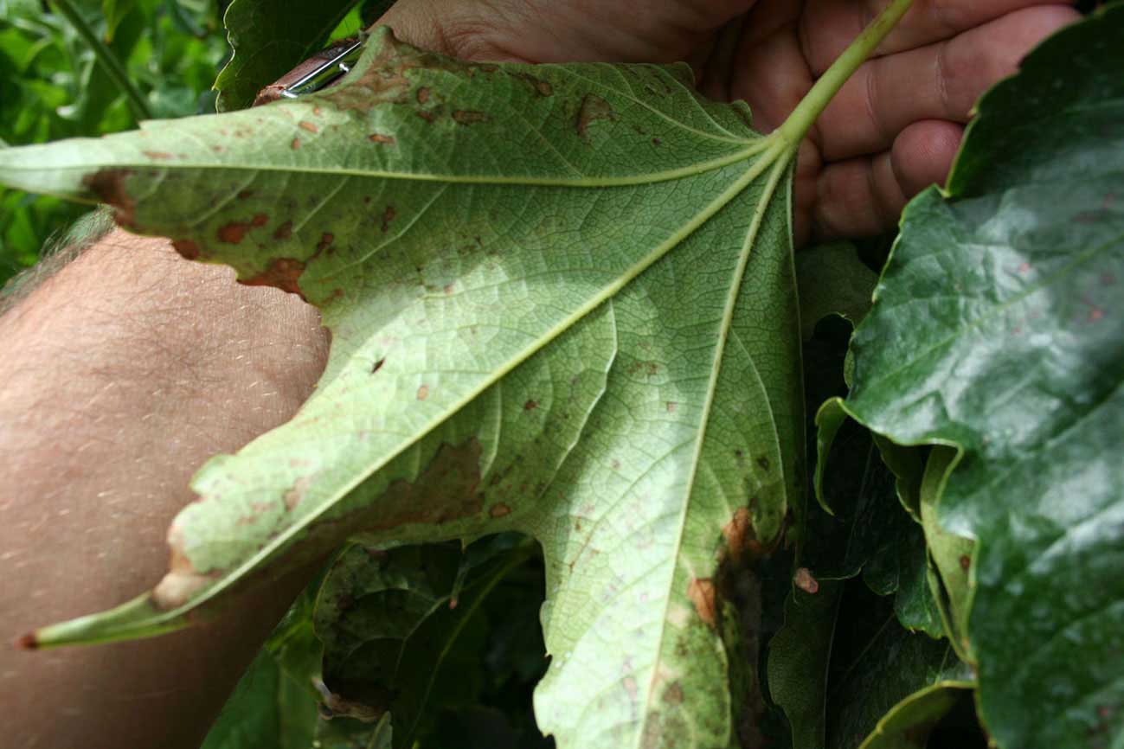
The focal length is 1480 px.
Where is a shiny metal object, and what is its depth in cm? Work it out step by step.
Location: (326, 70)
Edge pixels: (285, 98), (365, 41)
Apparent span = sqrt((365 - 285)**2 + (98 - 41)**2) = 98 px
Actual span ~ 2.4 cm
Distance = focal length * actual span / apparent span = 1480 * 2.4 / 98 = 36.2 cm
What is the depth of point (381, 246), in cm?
31.9
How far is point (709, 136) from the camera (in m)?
0.344
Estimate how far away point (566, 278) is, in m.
0.323
